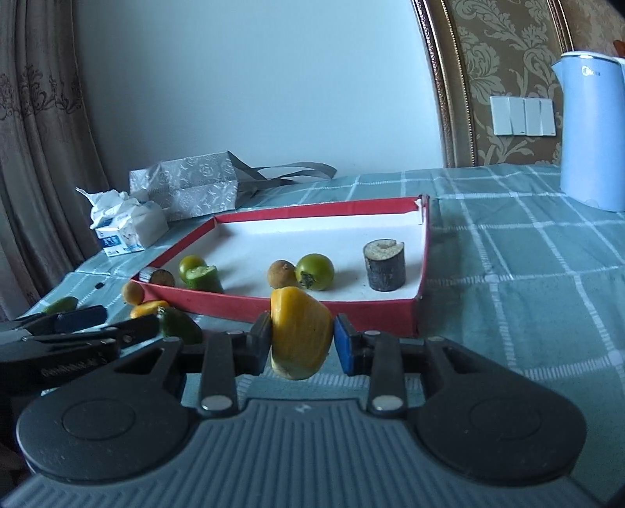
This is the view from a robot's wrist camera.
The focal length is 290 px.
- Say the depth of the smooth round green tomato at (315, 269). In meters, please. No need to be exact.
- Roughly 0.25 meters.
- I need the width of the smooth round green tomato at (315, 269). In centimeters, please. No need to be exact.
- Roughly 3 centimeters.
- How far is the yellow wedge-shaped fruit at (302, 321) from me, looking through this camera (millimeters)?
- Roughly 124 millimeters.
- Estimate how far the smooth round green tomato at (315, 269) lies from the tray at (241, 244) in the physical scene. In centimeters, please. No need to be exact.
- Roughly 18 centimeters.
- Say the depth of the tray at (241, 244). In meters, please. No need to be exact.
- Roughly 0.40 meters.
